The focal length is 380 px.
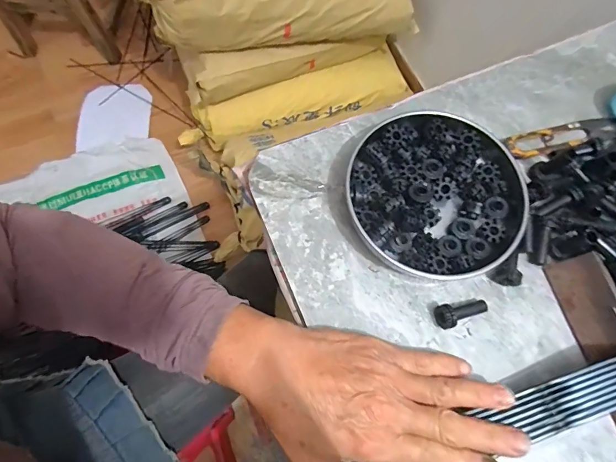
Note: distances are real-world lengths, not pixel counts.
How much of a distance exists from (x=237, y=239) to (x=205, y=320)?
0.77 meters

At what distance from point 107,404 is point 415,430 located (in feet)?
1.07

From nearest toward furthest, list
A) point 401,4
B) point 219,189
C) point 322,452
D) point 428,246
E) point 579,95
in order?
1. point 322,452
2. point 428,246
3. point 579,95
4. point 401,4
5. point 219,189

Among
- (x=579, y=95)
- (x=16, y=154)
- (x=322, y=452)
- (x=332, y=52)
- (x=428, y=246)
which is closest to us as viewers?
(x=322, y=452)

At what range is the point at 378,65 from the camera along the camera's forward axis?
4.042ft

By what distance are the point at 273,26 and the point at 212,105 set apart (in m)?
0.31

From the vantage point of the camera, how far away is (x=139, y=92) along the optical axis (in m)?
1.37

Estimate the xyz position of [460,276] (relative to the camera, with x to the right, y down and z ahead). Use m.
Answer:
(0.110, 0.033, 0.277)

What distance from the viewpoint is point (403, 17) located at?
957 millimetres

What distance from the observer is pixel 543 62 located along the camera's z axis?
0.37 metres

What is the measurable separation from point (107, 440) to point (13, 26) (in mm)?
1655

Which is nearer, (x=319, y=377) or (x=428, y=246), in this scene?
(x=319, y=377)

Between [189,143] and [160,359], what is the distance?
3.328 ft

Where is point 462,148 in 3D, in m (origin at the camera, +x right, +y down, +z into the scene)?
(0.128, -0.068, 0.318)

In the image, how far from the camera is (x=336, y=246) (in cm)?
31.0

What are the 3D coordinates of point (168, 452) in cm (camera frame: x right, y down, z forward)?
(-14.9, 23.6, 40.8)

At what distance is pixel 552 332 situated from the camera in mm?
291

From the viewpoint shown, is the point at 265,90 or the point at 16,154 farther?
the point at 16,154

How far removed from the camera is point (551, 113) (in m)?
0.35

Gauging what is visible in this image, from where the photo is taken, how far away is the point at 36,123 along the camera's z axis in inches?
50.23

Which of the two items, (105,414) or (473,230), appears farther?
(105,414)

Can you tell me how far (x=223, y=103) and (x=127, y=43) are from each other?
657 millimetres

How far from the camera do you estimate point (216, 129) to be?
47.68 inches
